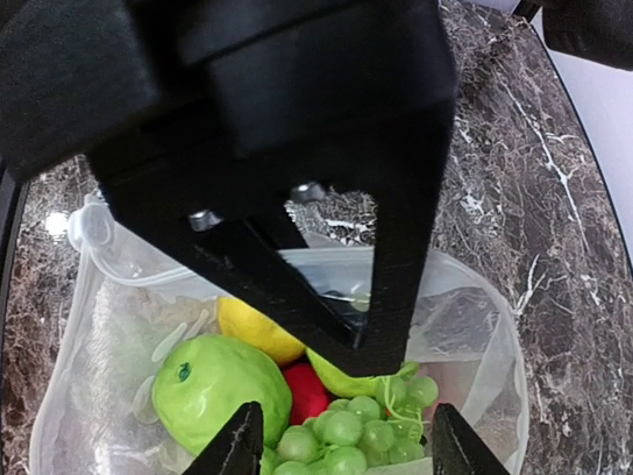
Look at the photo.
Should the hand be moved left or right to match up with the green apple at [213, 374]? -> Left
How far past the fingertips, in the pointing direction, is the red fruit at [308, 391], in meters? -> 0.101 meters
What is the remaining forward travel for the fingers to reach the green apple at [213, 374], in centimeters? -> 7.3 centimeters
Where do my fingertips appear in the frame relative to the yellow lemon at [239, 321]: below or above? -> Below
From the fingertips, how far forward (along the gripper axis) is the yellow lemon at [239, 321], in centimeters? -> 12.1 centimeters
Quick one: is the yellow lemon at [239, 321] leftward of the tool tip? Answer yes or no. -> Yes
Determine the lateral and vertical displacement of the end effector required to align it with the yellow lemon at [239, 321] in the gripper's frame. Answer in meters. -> 0.066 meters left, then 0.068 meters down
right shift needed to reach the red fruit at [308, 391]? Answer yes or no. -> No
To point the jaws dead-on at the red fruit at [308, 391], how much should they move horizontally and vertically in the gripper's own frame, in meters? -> 0.024 meters left, then 0.108 meters down
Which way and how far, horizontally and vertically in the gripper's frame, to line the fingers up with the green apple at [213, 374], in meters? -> 0.069 meters left, then 0.065 meters down
